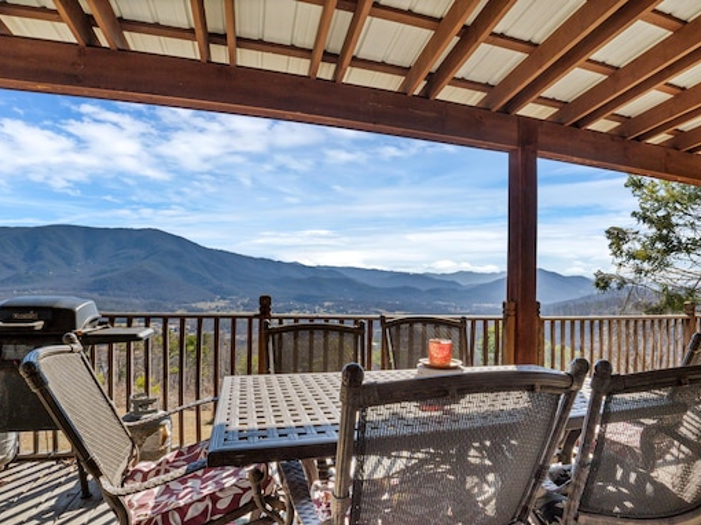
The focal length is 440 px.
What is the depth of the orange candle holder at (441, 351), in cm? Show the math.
Endpoints: (440, 338), (440, 368)
Actual size ≈ 12.1 cm
Apparent size = 368 - 338 = 30 px
Distance = focal length · actual size / apparent size = 440 · 12.1 / 30 = 177.5 cm
